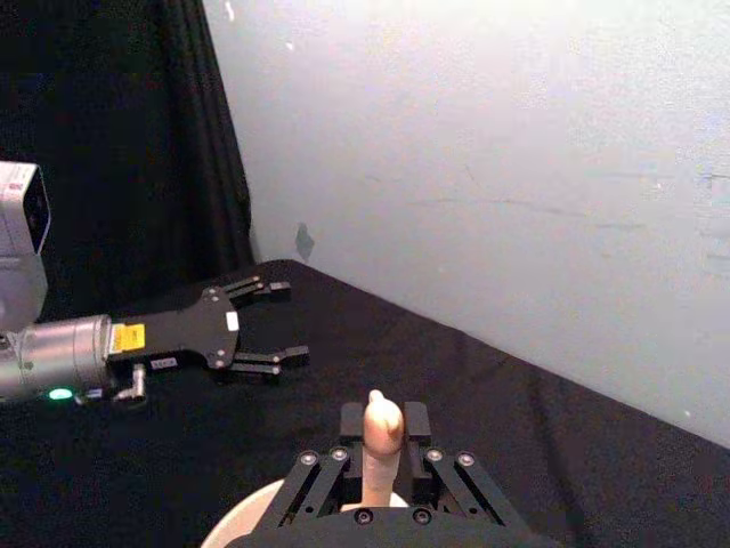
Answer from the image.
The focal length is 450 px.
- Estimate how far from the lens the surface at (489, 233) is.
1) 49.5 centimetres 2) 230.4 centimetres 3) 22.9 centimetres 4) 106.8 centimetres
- 1)
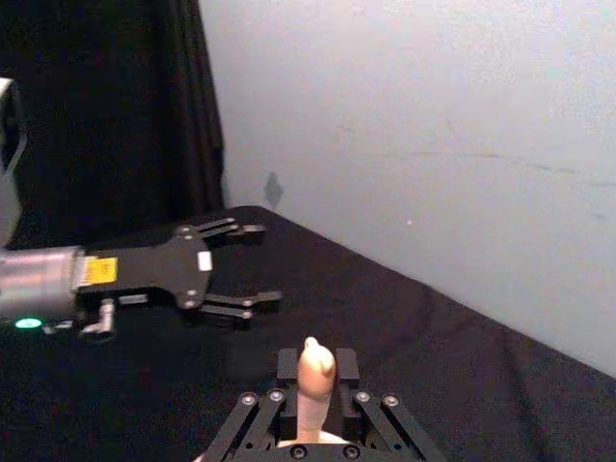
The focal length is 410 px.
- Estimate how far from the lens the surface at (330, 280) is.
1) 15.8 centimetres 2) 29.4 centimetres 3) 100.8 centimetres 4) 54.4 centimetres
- 4)
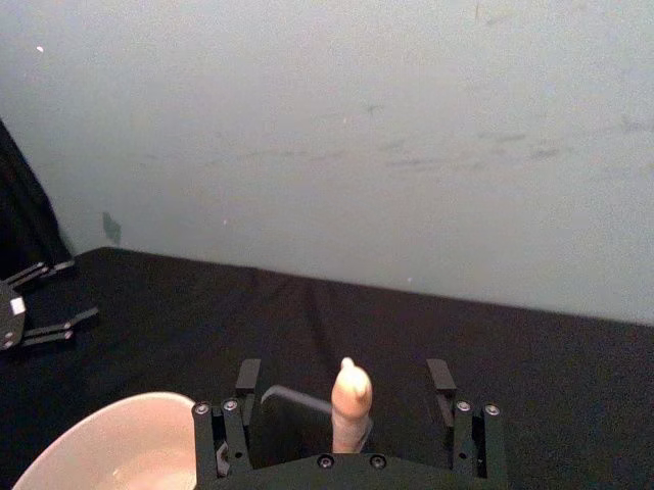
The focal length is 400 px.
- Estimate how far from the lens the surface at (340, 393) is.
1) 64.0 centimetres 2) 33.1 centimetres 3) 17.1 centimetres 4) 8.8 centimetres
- 3)
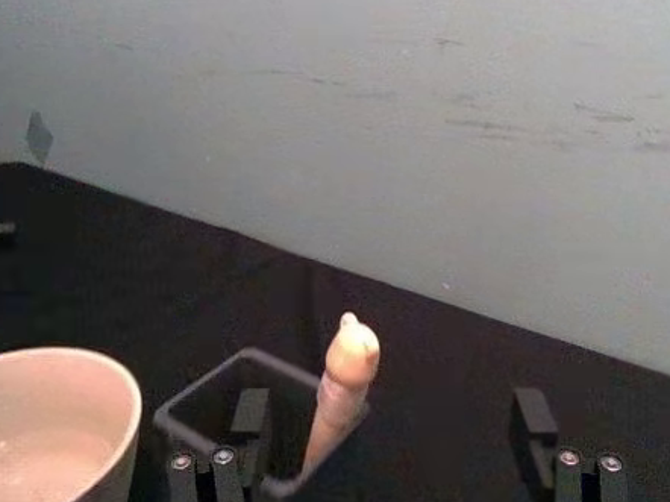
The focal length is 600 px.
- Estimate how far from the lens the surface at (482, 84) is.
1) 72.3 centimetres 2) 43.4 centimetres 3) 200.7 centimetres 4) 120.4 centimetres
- 2)
